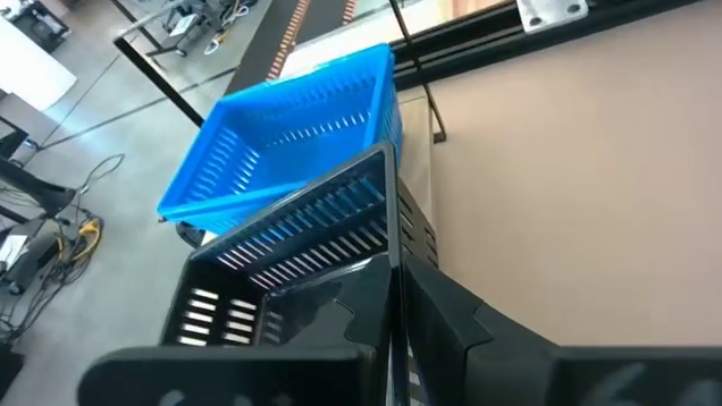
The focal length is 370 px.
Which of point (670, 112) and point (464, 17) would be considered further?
point (464, 17)

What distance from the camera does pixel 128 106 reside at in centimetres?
337.9

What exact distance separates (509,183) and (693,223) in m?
0.10

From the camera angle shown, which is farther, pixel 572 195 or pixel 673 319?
pixel 572 195

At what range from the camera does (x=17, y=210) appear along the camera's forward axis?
9.035ft

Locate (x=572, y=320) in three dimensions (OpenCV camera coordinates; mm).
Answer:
(115, 64, 196)

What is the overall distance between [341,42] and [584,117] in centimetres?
32.8

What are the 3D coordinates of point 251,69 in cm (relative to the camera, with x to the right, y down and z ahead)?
(-78.2, -95.3, 263.1)

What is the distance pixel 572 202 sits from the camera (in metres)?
0.23

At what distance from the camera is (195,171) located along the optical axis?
268 millimetres

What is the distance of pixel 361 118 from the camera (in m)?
0.29

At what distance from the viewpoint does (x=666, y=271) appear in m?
0.19

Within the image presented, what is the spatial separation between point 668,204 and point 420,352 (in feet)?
0.68

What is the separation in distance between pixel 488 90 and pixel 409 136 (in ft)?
0.35

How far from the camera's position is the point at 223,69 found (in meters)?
2.98

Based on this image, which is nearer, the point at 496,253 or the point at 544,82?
the point at 496,253

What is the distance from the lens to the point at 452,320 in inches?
2.58

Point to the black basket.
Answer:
(305,248)
